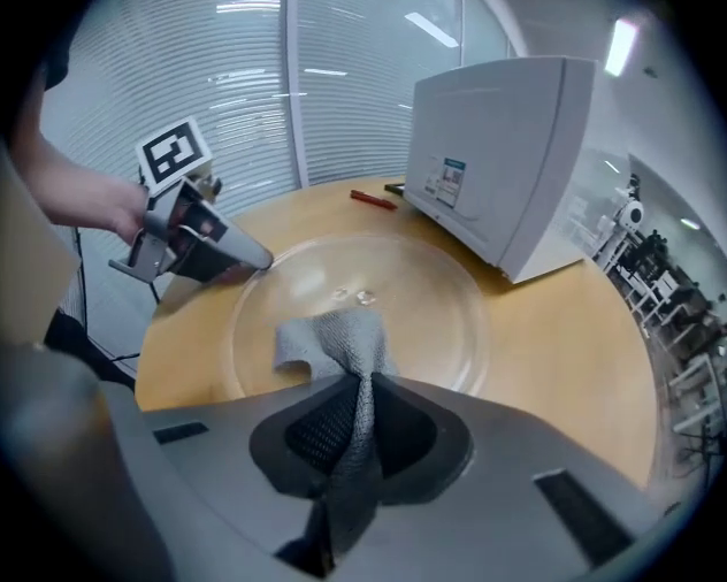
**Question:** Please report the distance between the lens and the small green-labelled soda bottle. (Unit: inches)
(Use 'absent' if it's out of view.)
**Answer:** absent

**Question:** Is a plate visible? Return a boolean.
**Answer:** true

